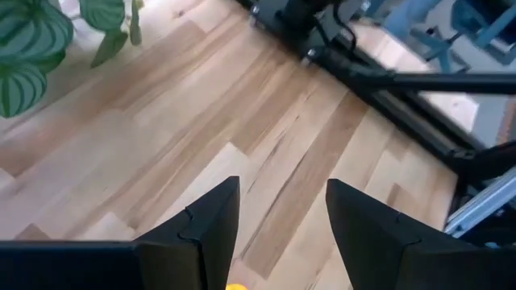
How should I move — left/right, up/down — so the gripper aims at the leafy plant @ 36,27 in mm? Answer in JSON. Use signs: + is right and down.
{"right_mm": -212, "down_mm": -77}
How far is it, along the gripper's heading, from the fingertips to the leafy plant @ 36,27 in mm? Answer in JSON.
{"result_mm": 159}
